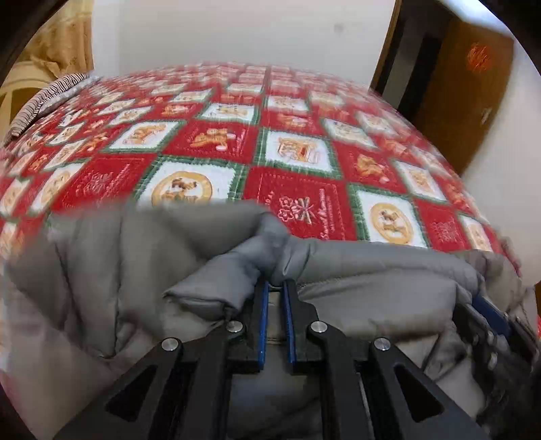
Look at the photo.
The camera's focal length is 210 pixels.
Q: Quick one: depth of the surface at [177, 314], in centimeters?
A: It's roughly 9 cm from the lens.
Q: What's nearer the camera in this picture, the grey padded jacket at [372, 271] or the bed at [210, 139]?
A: The closer one is the grey padded jacket.
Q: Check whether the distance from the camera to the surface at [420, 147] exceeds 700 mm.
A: no
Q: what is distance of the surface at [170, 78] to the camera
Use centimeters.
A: 43 cm, roughly.
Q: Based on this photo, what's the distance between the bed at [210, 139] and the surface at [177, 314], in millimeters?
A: roughly 186 mm
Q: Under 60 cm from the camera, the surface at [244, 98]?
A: yes
